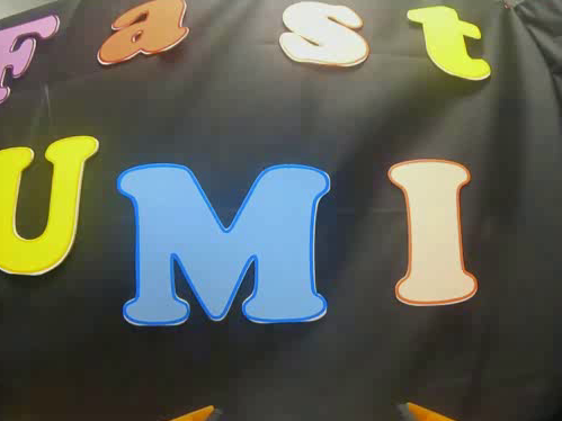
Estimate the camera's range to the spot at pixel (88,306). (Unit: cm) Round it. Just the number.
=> 54
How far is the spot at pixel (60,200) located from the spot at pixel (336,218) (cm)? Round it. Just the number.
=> 49
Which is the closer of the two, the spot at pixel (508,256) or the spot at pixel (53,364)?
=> spot at pixel (53,364)
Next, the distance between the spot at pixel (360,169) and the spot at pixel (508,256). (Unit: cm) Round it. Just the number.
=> 34
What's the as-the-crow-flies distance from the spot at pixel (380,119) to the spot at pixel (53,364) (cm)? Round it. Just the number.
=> 79
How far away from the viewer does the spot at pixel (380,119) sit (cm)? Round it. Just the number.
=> 63
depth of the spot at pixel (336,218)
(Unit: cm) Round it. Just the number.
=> 59
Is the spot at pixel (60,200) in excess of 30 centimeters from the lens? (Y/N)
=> Y
